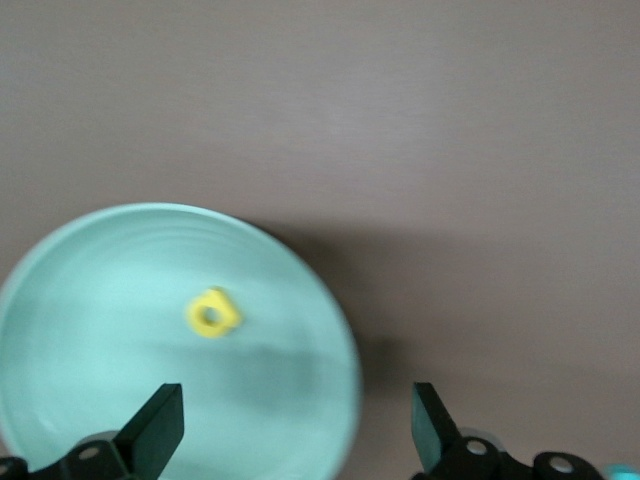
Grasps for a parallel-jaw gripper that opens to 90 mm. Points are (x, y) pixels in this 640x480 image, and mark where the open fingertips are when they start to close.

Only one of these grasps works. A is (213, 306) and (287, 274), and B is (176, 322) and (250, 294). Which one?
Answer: B

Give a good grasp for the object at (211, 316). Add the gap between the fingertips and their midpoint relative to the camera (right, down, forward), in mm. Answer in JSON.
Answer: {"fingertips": [[186, 329], [242, 295]], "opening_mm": 38, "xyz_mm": [-60, 38, 215]}

